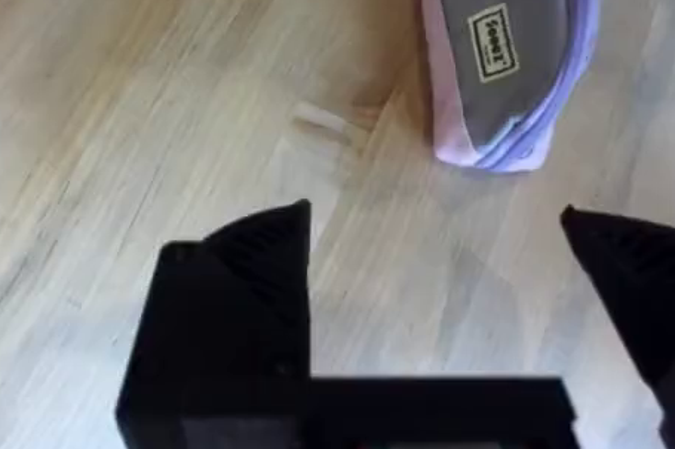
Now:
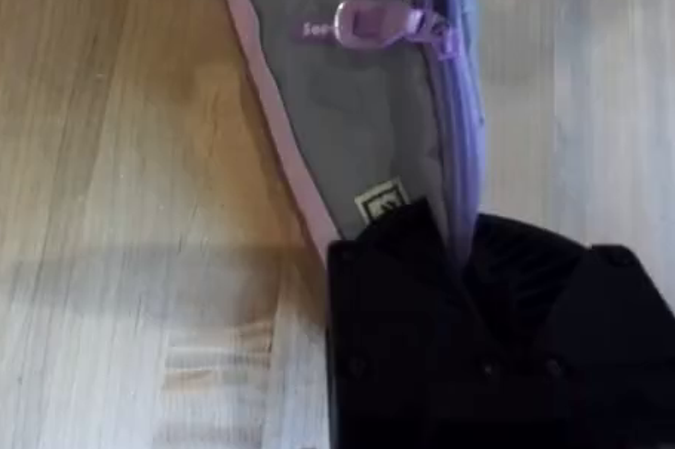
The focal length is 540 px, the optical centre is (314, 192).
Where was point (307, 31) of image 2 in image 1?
out of view
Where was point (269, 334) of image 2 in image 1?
[374, 119]
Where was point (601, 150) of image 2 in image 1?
[674, 92]
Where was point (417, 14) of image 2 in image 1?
out of view
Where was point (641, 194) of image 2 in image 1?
out of view
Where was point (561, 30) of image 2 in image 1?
out of view
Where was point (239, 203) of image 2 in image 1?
[381, 28]
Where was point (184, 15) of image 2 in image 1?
out of view
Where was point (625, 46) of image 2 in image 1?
out of view
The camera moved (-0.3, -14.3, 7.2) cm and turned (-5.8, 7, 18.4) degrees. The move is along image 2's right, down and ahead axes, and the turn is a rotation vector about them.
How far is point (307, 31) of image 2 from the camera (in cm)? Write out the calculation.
Same point in image 1: out of view, so can't triangulate
Estimated depth ~ 20.5 cm
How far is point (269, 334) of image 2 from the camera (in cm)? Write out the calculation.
Same point in image 1: (374, 119)
Lens distortion: small
Corrected for the turn = (374, 119) rotated by (5.8, -7, -18.4) degrees = (274, 59)
Shift in y = 59 - 334 = -275 px
Pixels from centre = 59 - 192 = -133 px
Depth = (focal length * move down - pixels from centre * move ahead) / shift = (540 * (-14.3) - (-133) * 7.2) / (-275) = (-7722 - (-957.6)) / (-275) = -6764.4 / (-275) = 24.6 cm
